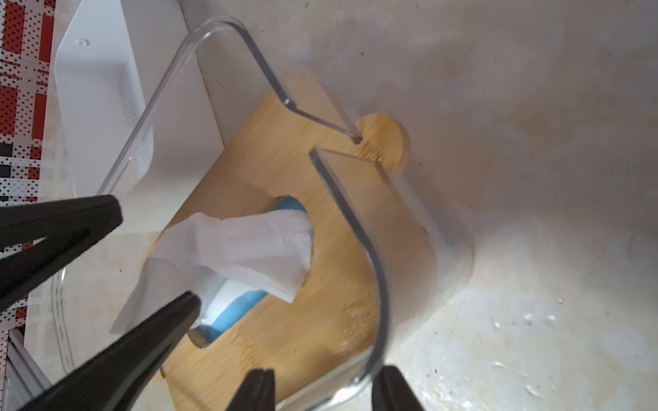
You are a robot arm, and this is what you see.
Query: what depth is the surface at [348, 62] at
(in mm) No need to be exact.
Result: 212 mm
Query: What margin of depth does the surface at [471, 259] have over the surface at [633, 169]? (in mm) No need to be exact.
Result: 32 mm
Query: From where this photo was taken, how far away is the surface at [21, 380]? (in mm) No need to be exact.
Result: 533 mm
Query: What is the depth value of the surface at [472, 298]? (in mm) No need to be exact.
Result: 171 mm
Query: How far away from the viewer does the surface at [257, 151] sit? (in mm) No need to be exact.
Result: 166 mm
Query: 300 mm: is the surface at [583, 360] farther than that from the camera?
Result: Nope
